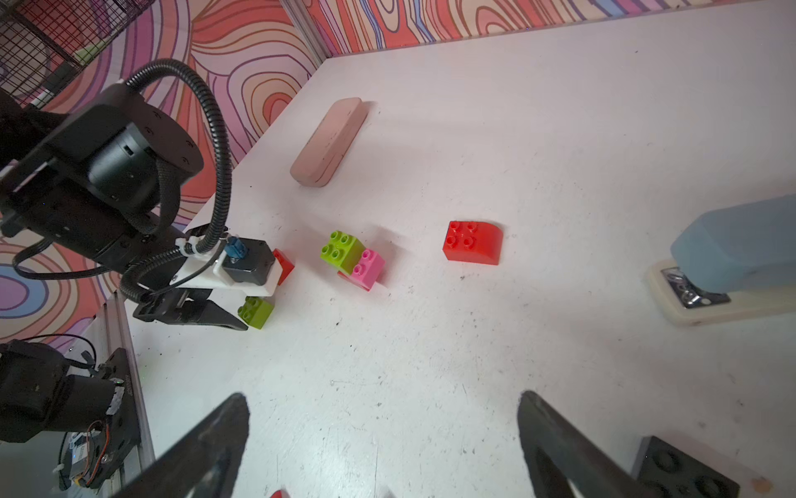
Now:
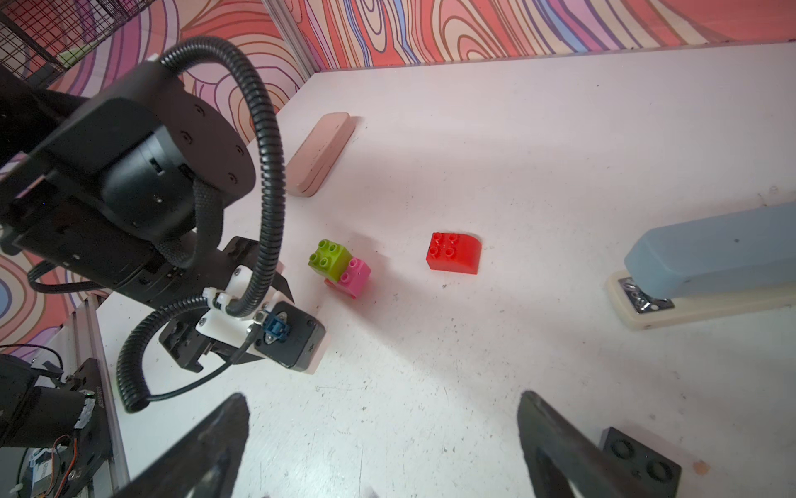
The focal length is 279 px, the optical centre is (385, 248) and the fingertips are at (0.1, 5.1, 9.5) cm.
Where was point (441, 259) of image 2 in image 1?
[459, 250]
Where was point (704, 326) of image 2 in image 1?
[766, 323]
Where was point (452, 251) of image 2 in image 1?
[471, 240]
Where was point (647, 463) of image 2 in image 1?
[696, 478]
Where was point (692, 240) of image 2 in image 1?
[759, 224]
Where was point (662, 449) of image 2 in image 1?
[714, 462]
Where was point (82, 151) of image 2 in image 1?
[74, 143]
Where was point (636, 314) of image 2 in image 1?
[683, 309]
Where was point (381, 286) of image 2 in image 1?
[395, 278]
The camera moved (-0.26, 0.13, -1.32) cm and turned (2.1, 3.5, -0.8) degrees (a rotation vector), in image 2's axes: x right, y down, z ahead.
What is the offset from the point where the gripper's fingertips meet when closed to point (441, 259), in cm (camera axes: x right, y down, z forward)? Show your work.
Same point in image 1: (459, 250)
Lens distortion: small
Corrected for the turn = (459, 250) rotated by (-2.1, -3.5, 0.8) degrees = (441, 261)
Parallax in y = 261 − 259 = 2 px, too small to triangulate
Depth by eye ≈ 27.7 cm
Right of the camera = (x − centre x) × depth / focal length = (441 − 385) × 27.7 / 279 = 5.6 cm
Down from the camera = (y − centre y) × depth / focal length = (259 − 248) × 27.7 / 279 = 1.1 cm
Offset = (right, down, depth) − fingertips = (5.6, 1.1, 27.7) − (0.1, 5.1, 9.5) = (5.5, -4.0, 18.2) cm
Would closing now pinch that exact spot? no
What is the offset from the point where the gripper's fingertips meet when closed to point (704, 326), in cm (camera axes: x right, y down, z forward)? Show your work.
Same point in image 1: (766, 323)
Lens distortion: small
Corrected for the turn = (766, 323) rotated by (-2.1, -3.5, 0.8) degrees = (723, 333)
Parallax in x = 723 − 704 = 19 px
Pixels from centre = 723 − 385 = 338 px
Depth = (focal length × move right − pixels from centre × move ahead) / parallax = (279 × (-0.26) − 338 × (-1.32)) / 19 = (-72.54 − (-446.16)) / 19 = 373.62 / 19 = 19.7 cm
Right of the camera ≈ 22.7 cm
Down from the camera ≈ 5.1 cm
Offset = (right, down, depth) − fingertips = (22.7, 5.1, 19.7) − (0.1, 5.1, 9.5) = (22.6, 0.0, 10.2) cm
Would closing now pinch that exact spot? no
